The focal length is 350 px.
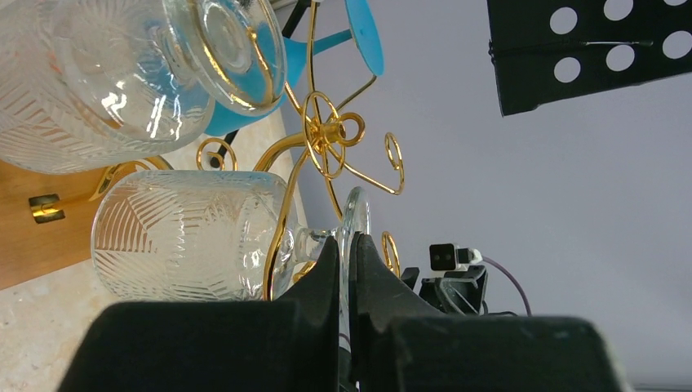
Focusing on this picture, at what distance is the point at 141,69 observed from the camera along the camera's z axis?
11.9 centimetres

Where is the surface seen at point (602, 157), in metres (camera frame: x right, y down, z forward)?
(0.506, -0.078, 0.704)

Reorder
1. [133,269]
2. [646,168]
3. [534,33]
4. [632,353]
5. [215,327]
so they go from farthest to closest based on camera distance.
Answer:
[632,353]
[646,168]
[534,33]
[133,269]
[215,327]

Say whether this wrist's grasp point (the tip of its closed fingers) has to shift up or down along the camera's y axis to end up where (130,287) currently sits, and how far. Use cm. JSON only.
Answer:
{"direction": "down", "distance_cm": 1.9}

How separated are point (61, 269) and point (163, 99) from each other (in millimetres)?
338

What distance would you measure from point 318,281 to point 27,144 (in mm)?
128

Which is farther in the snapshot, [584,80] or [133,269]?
[584,80]

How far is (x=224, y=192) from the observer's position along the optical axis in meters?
0.15

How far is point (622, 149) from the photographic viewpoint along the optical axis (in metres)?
0.69

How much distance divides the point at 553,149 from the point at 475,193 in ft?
0.59

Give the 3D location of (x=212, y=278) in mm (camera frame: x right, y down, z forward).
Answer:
(-56, 33, 142)

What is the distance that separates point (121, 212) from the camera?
0.15 m

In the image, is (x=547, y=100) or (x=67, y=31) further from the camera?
(x=547, y=100)

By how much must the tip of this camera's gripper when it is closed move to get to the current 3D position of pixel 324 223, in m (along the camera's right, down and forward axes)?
(-0.072, 0.052, 0.774)

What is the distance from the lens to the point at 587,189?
2.375ft

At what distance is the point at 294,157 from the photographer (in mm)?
851

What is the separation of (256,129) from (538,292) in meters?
0.72

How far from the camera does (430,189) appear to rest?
0.83m

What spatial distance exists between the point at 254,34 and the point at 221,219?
2.89 inches

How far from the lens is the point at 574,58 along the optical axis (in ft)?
1.06

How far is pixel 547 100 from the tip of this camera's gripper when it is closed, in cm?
28.8

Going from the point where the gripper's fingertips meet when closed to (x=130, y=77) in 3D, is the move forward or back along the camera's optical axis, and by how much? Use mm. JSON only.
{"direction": "back", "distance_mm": 30}

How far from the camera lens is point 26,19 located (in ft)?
0.35

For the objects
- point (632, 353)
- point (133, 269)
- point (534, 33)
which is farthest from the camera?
point (632, 353)

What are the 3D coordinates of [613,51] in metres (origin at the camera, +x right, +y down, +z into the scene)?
(0.237, -0.130, 0.315)

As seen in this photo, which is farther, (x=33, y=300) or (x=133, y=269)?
(x=33, y=300)

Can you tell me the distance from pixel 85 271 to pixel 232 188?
333 mm
